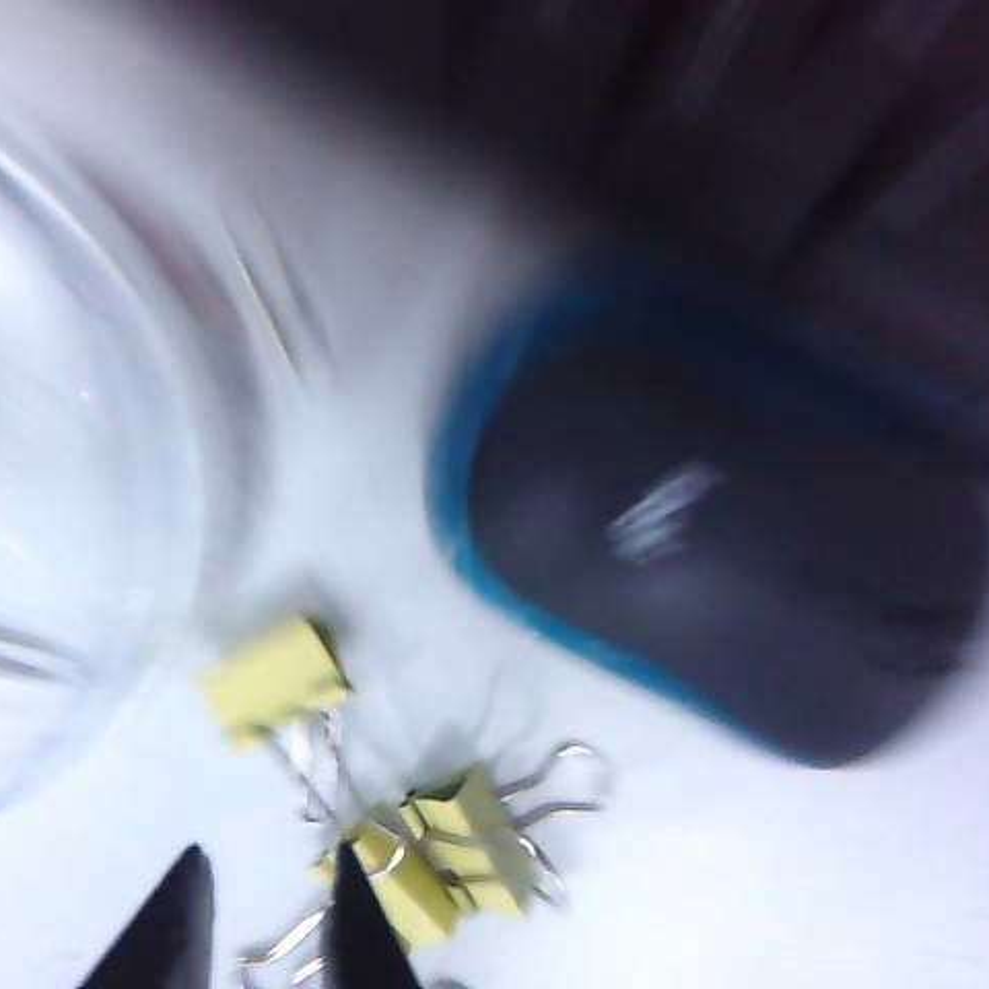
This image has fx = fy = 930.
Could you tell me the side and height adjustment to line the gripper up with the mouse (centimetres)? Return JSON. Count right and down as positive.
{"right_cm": 5.4, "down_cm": -1.4}
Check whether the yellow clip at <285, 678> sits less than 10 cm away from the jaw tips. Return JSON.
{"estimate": true}
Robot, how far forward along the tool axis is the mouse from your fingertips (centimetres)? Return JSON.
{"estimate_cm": 4.3}
